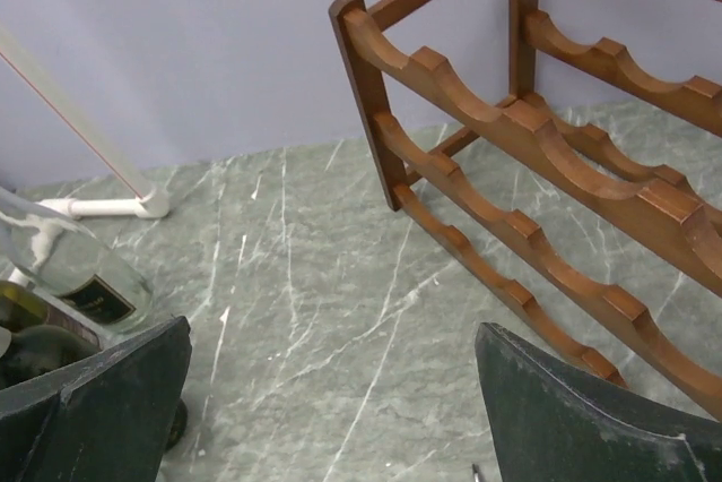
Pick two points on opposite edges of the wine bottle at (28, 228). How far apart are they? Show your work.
Real span: about 6.5 cm
Endpoints: (9, 257), (43, 206)
Span in pixels = sqrt((43 - 9)^2 + (257 - 206)^2) = 61 px
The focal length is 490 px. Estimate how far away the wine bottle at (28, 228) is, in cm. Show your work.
Depth = focal length * real span / span in pixels = 490 * 6.5 / 61 = 52.2 cm
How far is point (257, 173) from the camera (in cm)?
73.6
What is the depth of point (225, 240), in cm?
68.0
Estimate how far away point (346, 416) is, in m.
0.501
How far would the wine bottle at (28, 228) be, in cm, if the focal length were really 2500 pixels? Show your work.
Depth = focal length * real span / span in pixels = 2500 * 6.5 / 61 = 266.4 cm
